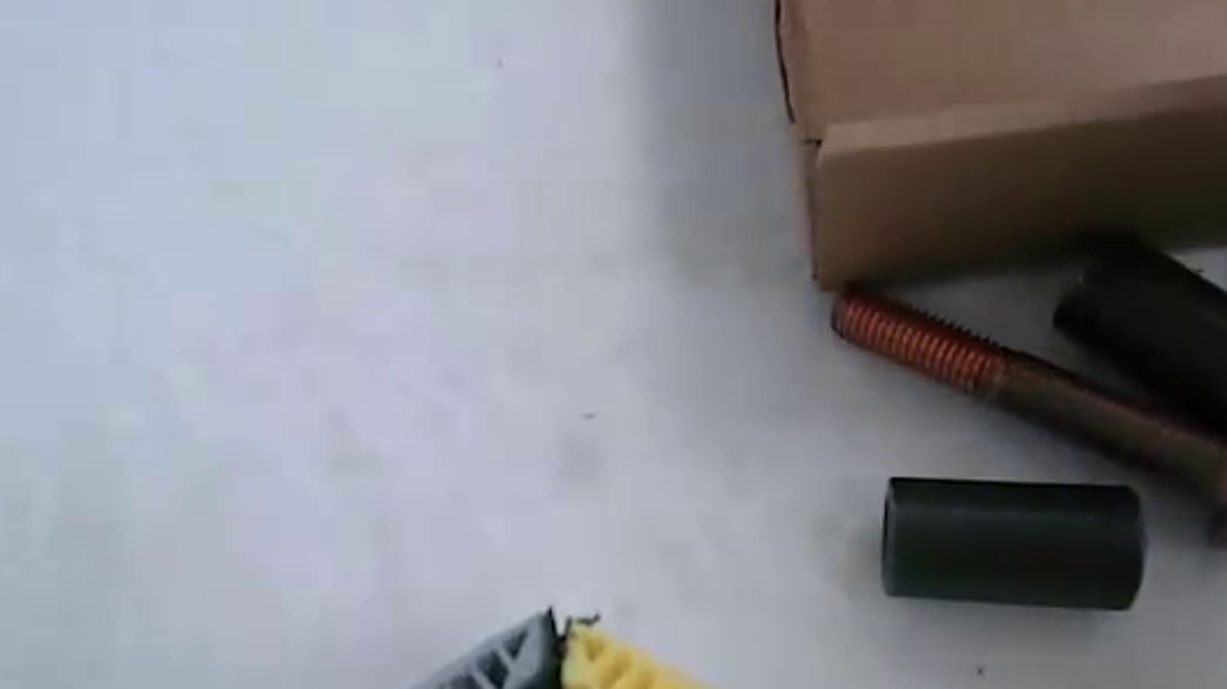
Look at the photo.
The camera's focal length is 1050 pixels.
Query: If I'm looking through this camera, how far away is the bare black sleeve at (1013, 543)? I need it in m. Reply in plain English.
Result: Measured from the camera, the bare black sleeve at (1013, 543) is 0.151 metres away.
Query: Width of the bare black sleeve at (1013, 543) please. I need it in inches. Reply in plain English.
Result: A gripper closing on the bare black sleeve at (1013, 543) needs an opening of about 0.7 inches.
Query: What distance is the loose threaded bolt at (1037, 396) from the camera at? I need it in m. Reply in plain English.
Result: From where the picture was taken, the loose threaded bolt at (1037, 396) is about 0.165 metres away.
